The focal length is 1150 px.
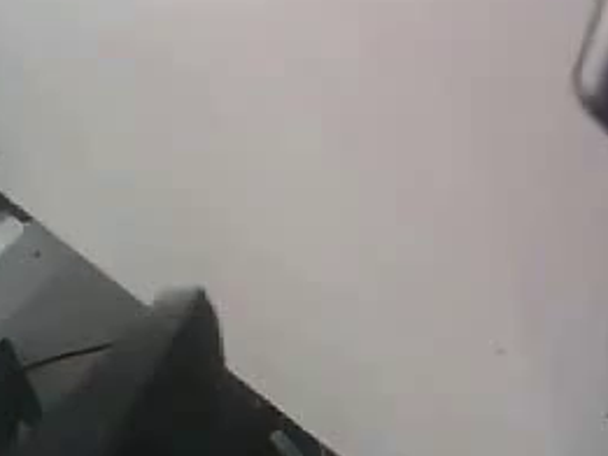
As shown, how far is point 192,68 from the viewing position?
356mm

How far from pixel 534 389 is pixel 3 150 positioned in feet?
1.75

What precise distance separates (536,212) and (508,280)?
0.090ft

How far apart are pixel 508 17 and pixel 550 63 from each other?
12 mm

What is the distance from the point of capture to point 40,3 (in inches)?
18.97

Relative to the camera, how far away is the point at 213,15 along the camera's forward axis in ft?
1.05

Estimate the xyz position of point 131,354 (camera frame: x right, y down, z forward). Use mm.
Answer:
(-15, 11, 107)

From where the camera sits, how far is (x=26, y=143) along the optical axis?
0.66 m

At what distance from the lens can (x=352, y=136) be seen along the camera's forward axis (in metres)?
0.28

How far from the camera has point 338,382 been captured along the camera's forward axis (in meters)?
0.38

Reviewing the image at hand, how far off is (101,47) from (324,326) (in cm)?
14.7

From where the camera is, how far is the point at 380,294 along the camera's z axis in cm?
31.1

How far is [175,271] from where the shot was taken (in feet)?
1.62

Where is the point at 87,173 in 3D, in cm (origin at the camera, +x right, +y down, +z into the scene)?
(-10.1, -2.6, 55.1)

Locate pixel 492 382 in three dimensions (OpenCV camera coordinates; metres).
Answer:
(0.045, 0.037, 0.277)

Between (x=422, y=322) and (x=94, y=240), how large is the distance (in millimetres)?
344

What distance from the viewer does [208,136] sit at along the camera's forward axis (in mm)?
373

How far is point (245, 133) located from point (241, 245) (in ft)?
0.22
